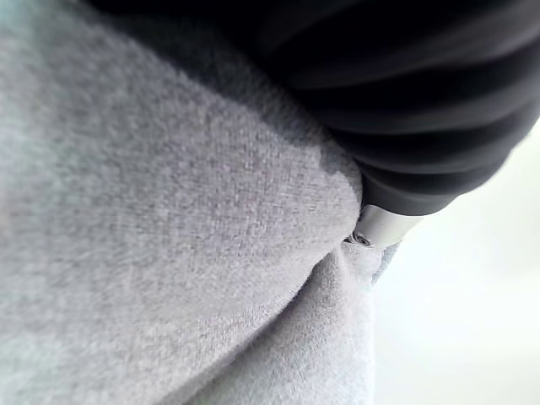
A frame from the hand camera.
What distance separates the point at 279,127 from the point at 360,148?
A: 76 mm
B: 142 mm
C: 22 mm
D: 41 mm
C

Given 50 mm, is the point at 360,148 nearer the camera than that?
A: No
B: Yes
A

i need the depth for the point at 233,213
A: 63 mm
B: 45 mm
A

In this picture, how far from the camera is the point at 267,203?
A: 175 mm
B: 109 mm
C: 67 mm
C

